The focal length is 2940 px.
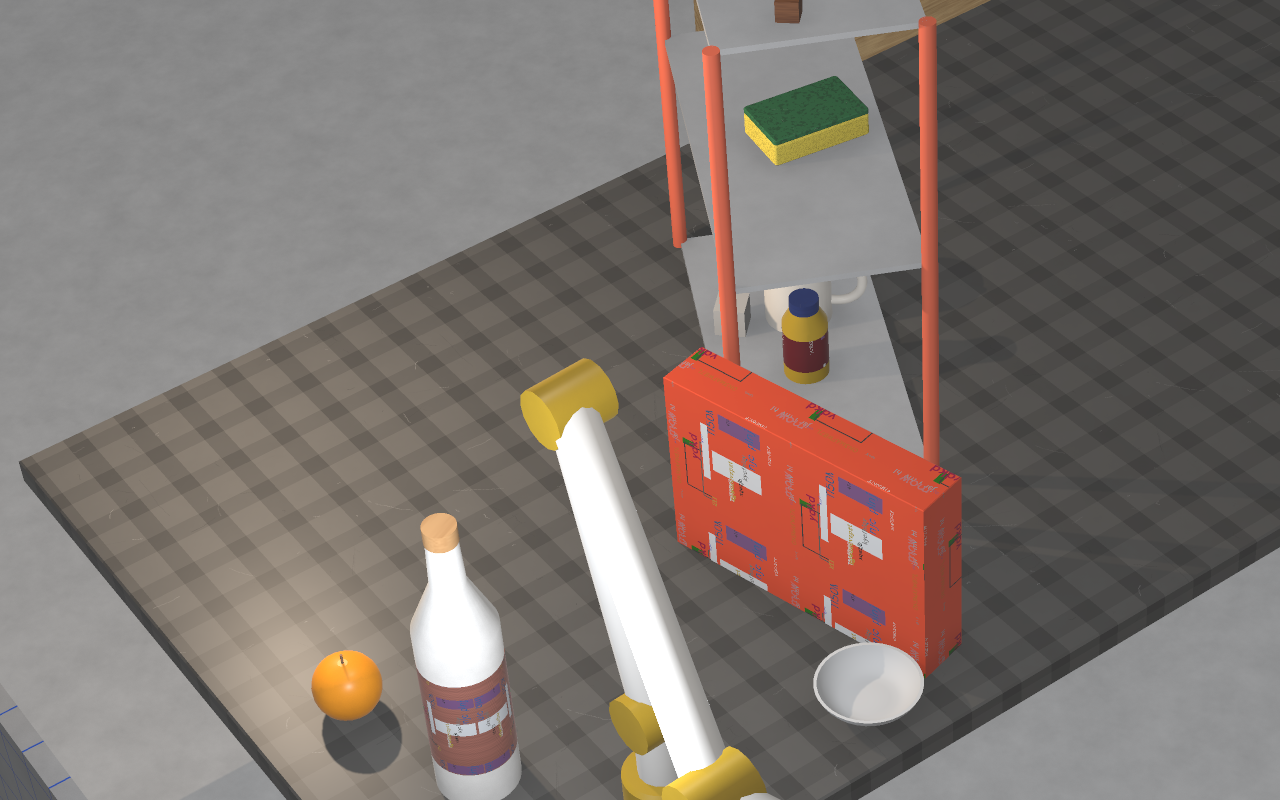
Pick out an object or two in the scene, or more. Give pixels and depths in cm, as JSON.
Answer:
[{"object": "bowl", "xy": [868, 683], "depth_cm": 262.5}, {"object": "block", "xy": [788, 11], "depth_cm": 248.8}]

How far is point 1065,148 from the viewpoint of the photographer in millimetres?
3207

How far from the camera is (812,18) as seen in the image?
98.38 inches

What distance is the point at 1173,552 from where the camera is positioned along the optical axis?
2.728 metres

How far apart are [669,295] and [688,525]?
0.383 metres

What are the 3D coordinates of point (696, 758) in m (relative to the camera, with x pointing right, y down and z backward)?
(0.041, 0.263, -2.158)

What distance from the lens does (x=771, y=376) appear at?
2947 millimetres

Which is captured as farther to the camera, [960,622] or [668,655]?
[960,622]

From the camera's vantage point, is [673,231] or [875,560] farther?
[673,231]

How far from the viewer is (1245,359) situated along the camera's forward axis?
2.924 meters

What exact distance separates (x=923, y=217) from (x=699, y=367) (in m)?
0.243

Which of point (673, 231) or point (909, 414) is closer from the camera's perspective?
point (909, 414)

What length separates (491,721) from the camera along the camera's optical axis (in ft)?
8.186

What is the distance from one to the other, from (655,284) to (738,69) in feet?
0.932

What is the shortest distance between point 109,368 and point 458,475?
173.2 cm

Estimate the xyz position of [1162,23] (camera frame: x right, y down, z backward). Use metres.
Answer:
(0.600, -0.432, -3.373)

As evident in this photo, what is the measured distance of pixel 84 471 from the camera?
292.3cm

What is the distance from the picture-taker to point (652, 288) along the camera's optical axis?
3076 millimetres
